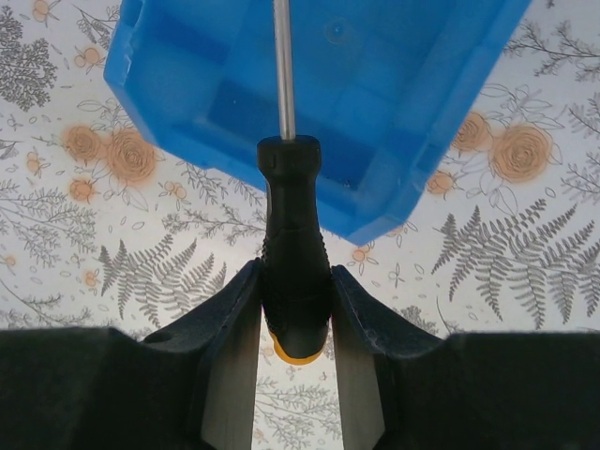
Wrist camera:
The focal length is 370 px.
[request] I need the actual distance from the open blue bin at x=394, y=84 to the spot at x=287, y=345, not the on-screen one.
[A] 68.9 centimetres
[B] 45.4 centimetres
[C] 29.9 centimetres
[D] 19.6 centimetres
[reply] D
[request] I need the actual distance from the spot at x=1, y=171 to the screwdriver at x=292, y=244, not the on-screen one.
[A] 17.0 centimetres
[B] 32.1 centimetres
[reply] B
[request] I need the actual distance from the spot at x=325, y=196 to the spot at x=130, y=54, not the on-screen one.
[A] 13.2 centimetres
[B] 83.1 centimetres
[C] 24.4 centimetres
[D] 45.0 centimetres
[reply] A
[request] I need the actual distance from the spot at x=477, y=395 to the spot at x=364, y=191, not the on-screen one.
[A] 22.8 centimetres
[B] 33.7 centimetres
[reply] A
